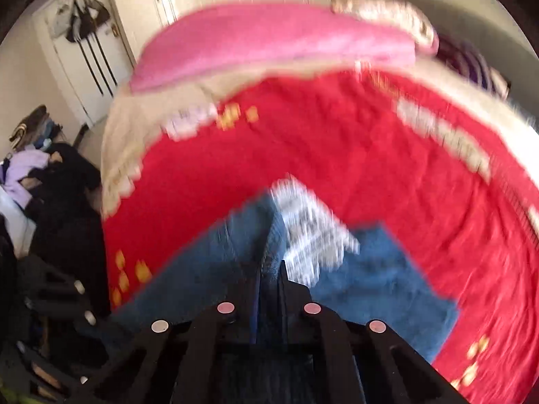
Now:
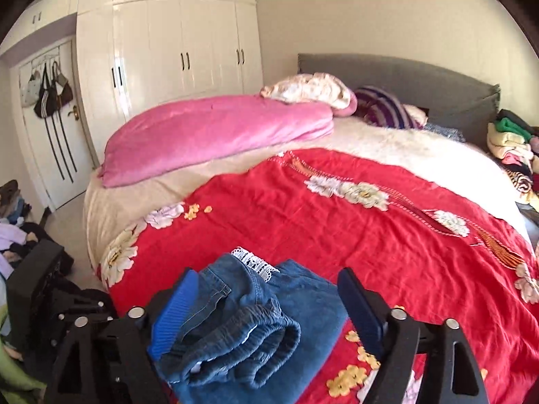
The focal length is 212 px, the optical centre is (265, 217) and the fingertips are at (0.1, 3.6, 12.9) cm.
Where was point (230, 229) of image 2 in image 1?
[281, 144]
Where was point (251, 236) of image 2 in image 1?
[313, 159]
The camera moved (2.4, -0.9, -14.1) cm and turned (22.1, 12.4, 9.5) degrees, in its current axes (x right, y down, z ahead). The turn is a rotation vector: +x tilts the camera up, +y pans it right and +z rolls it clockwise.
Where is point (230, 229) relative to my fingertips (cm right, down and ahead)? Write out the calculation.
Match in image 1: (281, 144)
Lens distortion: small
With the camera's turn undone = (281, 144) rotated by (-22.1, -12.4, -9.5) degrees = (230, 230)
Shift in y = 230 - 229 = 1 px, too small to triangulate
Depth by eye: about 38.8 cm
Right of the camera: about -6.6 cm
Down from the camera: about 2.2 cm
Offset = (right, down, depth) - fingertips = (-6.6, 2.2, 38.8) - (0.1, 3.6, 12.9) = (-6.7, -1.4, 25.9) cm
Between the fingers? no
